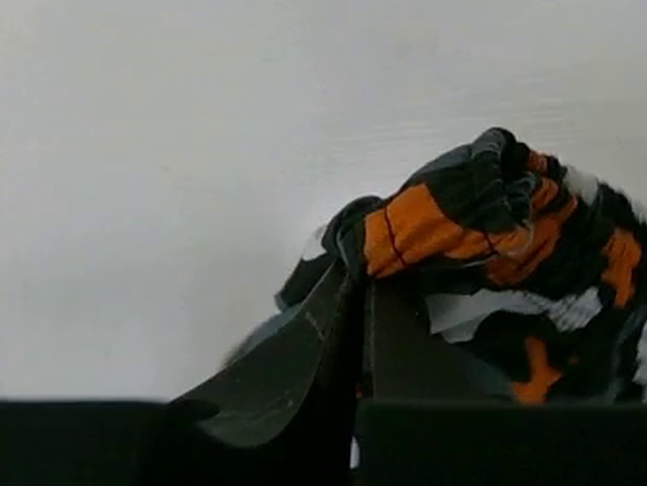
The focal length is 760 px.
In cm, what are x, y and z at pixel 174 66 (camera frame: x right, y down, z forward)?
(-11.9, -14.1, 60.9)

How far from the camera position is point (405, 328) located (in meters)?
0.105

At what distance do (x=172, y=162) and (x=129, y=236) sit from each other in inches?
2.78

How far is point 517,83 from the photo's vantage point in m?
0.466

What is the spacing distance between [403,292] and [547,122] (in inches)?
13.91

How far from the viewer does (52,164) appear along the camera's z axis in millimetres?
675

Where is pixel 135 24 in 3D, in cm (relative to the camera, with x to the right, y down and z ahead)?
(-15.6, -18.2, 63.2)

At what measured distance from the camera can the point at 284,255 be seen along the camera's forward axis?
55.1 cm

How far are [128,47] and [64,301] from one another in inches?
8.64

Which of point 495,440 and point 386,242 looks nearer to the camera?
point 495,440

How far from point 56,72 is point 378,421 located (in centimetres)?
70.3

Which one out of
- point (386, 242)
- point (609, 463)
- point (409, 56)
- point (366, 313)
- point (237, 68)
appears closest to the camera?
point (609, 463)

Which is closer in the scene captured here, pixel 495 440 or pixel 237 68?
pixel 495 440

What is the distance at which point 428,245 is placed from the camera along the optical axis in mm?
139

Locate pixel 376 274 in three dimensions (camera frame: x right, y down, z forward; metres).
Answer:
(0.009, 0.005, 0.132)

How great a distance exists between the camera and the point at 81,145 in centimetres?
65.8

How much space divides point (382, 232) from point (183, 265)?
0.472 metres

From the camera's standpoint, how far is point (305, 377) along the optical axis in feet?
0.293

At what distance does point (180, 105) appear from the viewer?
604 millimetres

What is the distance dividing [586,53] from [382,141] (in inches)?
5.79

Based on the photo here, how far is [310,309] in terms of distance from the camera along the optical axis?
4.49 inches

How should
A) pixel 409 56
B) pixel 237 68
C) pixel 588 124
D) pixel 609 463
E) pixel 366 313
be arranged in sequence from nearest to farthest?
pixel 609 463
pixel 366 313
pixel 588 124
pixel 409 56
pixel 237 68

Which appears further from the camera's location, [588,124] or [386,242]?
[588,124]
